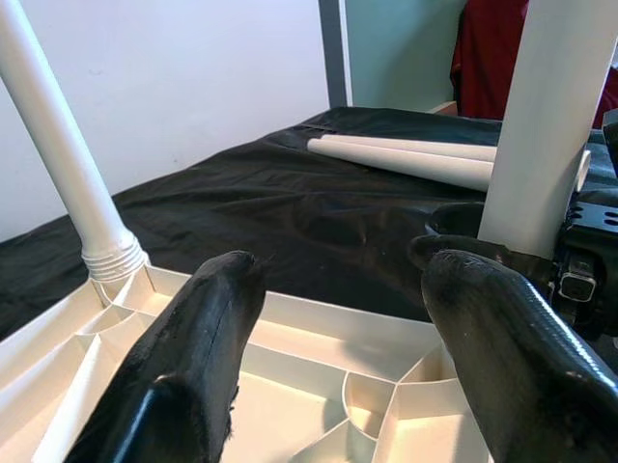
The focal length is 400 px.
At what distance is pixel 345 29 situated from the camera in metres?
0.985

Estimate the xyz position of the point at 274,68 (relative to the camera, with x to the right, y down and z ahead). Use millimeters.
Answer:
(-77, -337, 813)

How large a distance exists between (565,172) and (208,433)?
18.5 cm

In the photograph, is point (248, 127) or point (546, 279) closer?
point (546, 279)

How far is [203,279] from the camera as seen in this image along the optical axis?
0.258ft

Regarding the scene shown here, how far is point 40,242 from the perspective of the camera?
1.389 feet

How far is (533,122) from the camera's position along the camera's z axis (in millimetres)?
175

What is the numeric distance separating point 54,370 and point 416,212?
1.167ft

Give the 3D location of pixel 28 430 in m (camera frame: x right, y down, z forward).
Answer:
(-0.172, 0.122, 0.239)

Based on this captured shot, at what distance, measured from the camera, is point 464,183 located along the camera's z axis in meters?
0.478

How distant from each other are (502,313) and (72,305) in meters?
0.341

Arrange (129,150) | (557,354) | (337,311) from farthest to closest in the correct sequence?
1. (129,150)
2. (337,311)
3. (557,354)

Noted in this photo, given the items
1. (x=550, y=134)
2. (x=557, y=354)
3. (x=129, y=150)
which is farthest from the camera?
(x=129, y=150)

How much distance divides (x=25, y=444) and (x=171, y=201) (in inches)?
12.56

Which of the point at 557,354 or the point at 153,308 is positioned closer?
the point at 557,354

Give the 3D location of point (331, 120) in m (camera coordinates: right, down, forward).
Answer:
(0.041, -0.229, 0.815)

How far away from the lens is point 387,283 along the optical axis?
13.14 inches

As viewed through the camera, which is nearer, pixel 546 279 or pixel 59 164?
pixel 546 279

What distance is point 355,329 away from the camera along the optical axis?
26.2 centimetres

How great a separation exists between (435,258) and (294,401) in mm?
173

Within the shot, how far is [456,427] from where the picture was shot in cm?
20.4

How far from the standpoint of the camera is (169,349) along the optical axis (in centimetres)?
6.3

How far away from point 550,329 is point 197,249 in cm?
38.1
